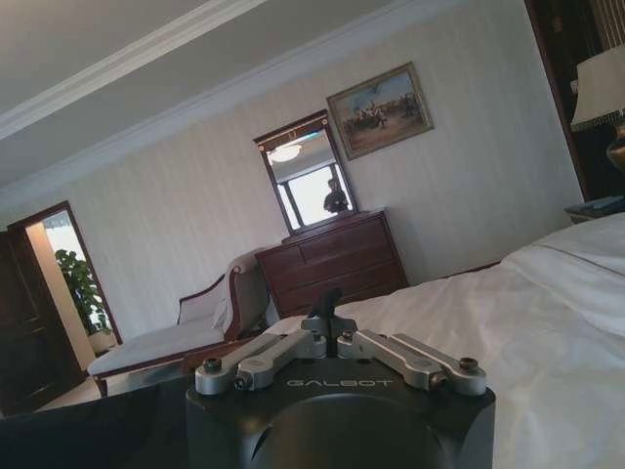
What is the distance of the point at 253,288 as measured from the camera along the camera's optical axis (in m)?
3.43

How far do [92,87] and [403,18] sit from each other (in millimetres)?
2607

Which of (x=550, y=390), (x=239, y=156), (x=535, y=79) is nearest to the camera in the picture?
(x=550, y=390)

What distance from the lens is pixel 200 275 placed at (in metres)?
4.01

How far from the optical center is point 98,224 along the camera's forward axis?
418.9 centimetres

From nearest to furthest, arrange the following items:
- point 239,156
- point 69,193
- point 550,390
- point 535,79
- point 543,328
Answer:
point 550,390, point 543,328, point 535,79, point 239,156, point 69,193

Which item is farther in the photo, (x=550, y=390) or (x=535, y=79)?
(x=535, y=79)

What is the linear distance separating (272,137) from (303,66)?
69.3 cm

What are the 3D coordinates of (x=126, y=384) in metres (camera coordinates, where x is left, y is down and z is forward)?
(1.828, 1.465, 3.805)

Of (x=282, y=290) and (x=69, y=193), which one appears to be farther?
(x=69, y=193)

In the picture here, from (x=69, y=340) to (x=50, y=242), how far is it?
1.20m

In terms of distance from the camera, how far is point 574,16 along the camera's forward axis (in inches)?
111.44

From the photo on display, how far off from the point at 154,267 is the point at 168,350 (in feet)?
3.71

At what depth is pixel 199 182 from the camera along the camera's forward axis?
12.680 ft

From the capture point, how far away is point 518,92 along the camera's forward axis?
10.345 ft

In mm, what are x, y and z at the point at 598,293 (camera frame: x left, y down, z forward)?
(-667, 128, 876)

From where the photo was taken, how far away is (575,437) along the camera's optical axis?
568 millimetres

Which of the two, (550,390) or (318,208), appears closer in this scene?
(550,390)

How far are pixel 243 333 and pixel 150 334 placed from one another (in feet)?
4.08

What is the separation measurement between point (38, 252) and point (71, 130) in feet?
6.13

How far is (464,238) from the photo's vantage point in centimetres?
340.8

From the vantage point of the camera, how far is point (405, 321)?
4.043ft

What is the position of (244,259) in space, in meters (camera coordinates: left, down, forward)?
(0.535, 0.176, 3.190)
